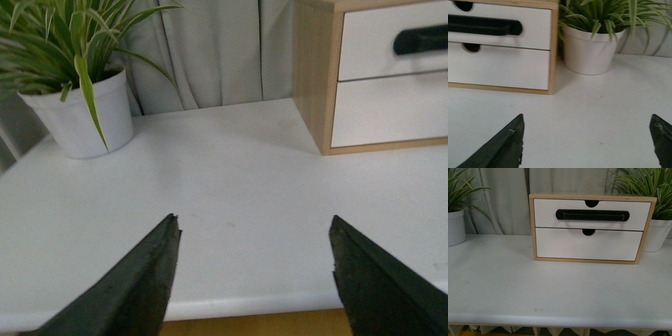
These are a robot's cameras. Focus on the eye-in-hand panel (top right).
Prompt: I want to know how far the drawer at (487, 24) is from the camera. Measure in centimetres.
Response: Approximately 34.6 cm

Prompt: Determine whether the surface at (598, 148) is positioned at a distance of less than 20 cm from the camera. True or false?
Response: False

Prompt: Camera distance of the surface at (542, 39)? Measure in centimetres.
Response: Approximately 37.5 cm

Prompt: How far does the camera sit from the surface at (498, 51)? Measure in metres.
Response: Approximately 0.396 m

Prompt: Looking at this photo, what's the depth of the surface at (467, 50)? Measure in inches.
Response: Approximately 15.8 in

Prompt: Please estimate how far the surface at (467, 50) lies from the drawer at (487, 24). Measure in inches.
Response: Approximately 3.6 in

